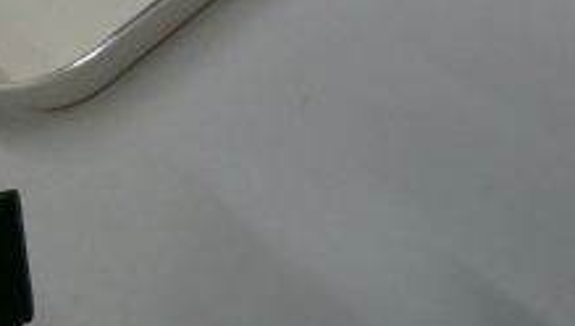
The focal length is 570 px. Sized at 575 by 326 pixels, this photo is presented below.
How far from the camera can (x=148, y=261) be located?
13.5cm

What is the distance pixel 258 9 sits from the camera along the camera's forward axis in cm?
18.1

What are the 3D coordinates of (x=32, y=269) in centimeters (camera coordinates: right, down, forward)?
(-6.3, 2.6, 13.8)

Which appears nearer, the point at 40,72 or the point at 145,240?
the point at 145,240

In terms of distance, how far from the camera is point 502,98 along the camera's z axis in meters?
0.151

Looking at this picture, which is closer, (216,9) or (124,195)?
(124,195)

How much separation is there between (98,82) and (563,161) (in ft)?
0.406

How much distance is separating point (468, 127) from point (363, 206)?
0.035 meters

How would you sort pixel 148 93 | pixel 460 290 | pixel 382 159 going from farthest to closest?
pixel 148 93
pixel 382 159
pixel 460 290

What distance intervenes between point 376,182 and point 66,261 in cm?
7.9

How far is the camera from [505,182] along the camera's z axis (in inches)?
5.39

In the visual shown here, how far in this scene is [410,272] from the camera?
0.127 m

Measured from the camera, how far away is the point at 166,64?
0.565 feet

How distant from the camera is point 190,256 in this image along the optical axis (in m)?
0.135

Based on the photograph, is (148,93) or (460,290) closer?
(460,290)

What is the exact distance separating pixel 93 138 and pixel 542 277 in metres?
0.119

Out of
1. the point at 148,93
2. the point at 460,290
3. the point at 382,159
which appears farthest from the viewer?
the point at 148,93

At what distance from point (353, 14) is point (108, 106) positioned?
3.07 inches

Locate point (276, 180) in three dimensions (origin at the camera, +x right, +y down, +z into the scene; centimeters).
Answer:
(-0.3, 0.4, 14.4)

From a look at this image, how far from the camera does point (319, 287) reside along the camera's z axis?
127mm

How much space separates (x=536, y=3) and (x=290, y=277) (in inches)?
4.23

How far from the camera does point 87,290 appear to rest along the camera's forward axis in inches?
5.23

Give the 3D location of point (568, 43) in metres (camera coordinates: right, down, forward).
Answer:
(0.075, -0.032, 0.158)
